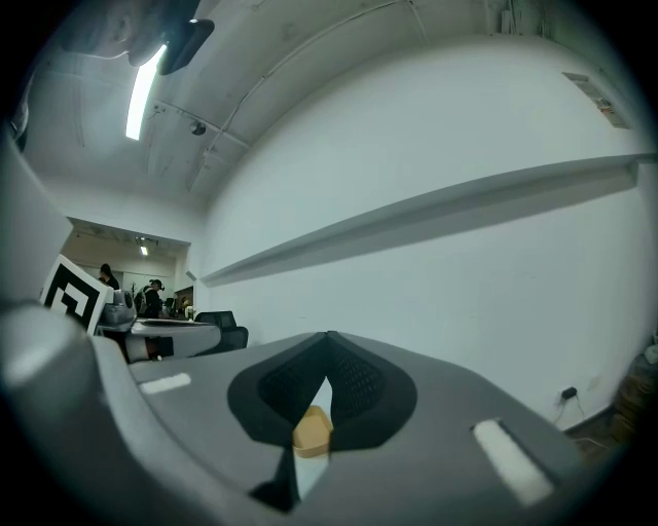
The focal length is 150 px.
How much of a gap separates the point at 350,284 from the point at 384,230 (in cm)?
34.4

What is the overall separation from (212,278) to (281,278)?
173.4 cm

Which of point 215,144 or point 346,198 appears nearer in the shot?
point 346,198

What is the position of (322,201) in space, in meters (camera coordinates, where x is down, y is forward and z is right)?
(-0.330, 0.843, -0.042)

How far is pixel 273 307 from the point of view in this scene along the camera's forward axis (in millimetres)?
1199

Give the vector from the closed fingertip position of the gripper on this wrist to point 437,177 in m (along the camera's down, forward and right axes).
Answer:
(-0.400, 0.420, 0.456)

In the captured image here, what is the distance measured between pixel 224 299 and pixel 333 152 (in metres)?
2.07

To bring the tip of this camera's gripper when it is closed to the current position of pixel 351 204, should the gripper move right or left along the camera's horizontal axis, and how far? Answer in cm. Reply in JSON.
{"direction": "right", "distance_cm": 11.2}

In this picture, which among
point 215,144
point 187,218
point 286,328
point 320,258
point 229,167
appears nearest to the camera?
point 320,258

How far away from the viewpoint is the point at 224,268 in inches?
61.98

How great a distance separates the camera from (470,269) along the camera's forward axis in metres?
0.54

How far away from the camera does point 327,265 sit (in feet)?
3.14

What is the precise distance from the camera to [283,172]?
1102 mm

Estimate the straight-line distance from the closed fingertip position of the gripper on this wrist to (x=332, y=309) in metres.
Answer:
0.83

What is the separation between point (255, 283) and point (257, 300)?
0.548ft

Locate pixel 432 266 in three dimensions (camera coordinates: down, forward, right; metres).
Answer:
(0.029, 0.638, 0.470)

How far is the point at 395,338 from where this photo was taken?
2.242ft

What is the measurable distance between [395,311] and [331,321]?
37.9cm

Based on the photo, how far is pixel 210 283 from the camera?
7.251 ft

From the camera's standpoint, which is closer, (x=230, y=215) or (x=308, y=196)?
(x=308, y=196)

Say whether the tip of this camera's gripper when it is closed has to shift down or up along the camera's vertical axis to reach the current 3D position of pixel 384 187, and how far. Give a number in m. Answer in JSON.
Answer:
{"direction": "up", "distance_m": 0.388}

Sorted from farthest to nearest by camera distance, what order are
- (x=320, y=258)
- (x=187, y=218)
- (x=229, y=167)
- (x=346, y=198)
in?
(x=187, y=218) → (x=229, y=167) → (x=320, y=258) → (x=346, y=198)

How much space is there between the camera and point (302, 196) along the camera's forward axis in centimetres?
93.5

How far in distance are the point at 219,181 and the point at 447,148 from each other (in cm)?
296.5

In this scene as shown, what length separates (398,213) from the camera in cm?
71.8

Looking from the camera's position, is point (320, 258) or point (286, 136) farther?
point (286, 136)

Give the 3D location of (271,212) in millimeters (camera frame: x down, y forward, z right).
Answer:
(-364, 1103, -436)
